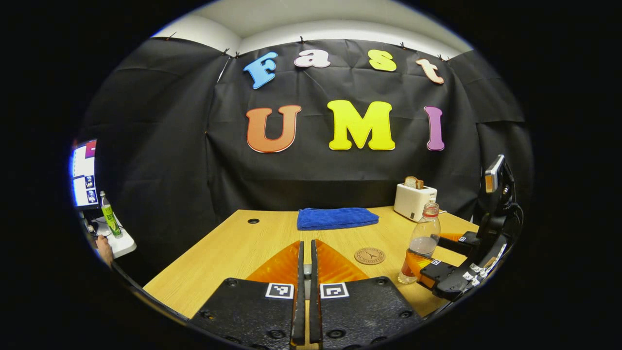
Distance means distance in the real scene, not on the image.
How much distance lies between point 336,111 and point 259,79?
1.796 feet

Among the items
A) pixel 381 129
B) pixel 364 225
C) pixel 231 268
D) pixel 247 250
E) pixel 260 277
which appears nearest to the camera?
pixel 260 277

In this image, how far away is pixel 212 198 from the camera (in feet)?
2.455

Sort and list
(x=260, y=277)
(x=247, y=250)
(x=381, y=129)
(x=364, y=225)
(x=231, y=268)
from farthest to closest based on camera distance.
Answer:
(x=381, y=129) → (x=364, y=225) → (x=247, y=250) → (x=231, y=268) → (x=260, y=277)

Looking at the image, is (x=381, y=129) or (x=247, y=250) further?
(x=381, y=129)

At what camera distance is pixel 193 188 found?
64.9 cm

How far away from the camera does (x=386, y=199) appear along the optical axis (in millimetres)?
716

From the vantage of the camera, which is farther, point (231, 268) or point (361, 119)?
point (361, 119)

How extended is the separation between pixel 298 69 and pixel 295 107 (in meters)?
0.313

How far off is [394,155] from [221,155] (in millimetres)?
909

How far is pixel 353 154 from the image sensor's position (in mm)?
704

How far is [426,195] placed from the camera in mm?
480

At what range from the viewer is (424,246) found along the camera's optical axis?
0.173 m

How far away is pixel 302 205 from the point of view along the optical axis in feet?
2.445

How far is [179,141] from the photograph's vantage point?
56.5 cm

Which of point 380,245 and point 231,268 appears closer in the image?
point 231,268

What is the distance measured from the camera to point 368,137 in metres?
0.691

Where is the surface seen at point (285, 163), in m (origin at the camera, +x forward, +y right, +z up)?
(0.729, -0.109, 0.072)

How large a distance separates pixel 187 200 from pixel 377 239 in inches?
34.06

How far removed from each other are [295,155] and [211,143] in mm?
499

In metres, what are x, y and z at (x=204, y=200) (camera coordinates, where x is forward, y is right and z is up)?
(0.705, -0.569, -0.146)

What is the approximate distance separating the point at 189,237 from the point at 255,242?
1.617 ft

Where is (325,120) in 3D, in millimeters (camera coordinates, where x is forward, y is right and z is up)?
(715, 81, 310)
